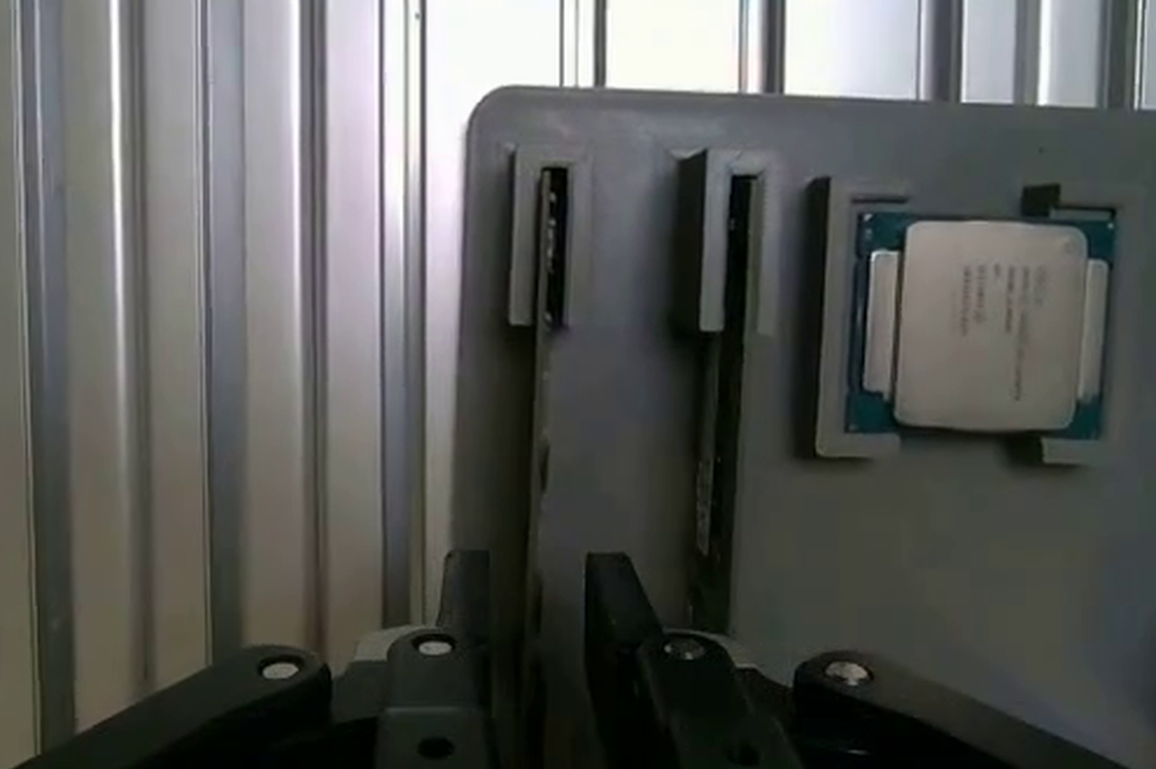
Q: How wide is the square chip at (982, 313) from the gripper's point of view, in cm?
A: 5.1 cm
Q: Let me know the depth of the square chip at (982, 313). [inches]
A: 7.2 in
